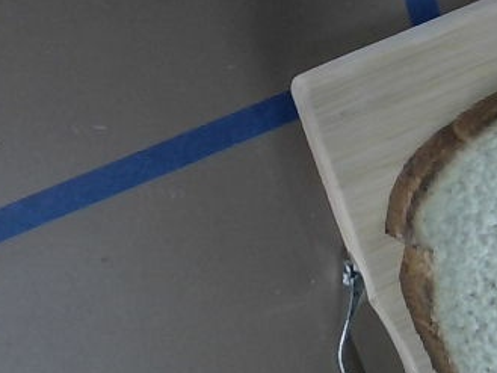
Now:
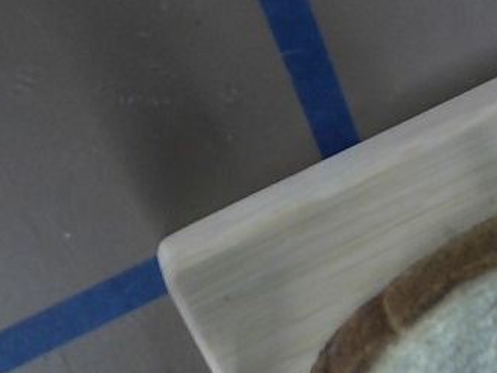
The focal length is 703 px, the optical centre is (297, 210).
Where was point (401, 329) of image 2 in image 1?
[467, 139]
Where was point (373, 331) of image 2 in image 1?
[447, 141]
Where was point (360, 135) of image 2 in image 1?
[441, 10]
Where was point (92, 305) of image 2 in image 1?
[241, 122]
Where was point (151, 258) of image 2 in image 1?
[284, 92]
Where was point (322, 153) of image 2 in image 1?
[412, 22]
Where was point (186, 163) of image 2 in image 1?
[316, 19]
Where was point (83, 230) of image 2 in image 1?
[241, 63]
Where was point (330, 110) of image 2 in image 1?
out of view
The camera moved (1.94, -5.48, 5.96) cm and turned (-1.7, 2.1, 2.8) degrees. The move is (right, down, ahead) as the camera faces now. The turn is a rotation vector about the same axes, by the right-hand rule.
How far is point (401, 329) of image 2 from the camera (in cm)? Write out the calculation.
Same point in image 1: (467, 139)
Lens distortion: small
With the camera's turn undone = (467, 139) rotated by (1.7, -2.1, -2.8) degrees = (436, 111)
Shift in y = 111 - 329 = -218 px
Pixels from centre = 111 - 210 = -99 px
Depth = (focal length · move down - pixels from centre · move ahead) / shift = (703 · (-5.48) - (-99) · 5.96) / (-218) = (-3852.44 - (-590.04)) / (-218) = -3262.4 / (-218) = 15.0 cm
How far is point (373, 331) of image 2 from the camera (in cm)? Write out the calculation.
Same point in image 1: (447, 141)
Lens distortion: small
With the camera's turn undone = (447, 141) rotated by (1.7, -2.1, -2.8) degrees = (417, 114)
Shift in y = 114 - 331 = -217 px
Pixels from centre = 114 - 210 = -96 px
Depth = (focal length · move down - pixels from centre · move ahead) / shift = (703 · (-5.48) - (-96) · 5.96) / (-217) = (-3852.44 - (-572.16)) / (-217) = -3280.28 / (-217) = 15.1 cm
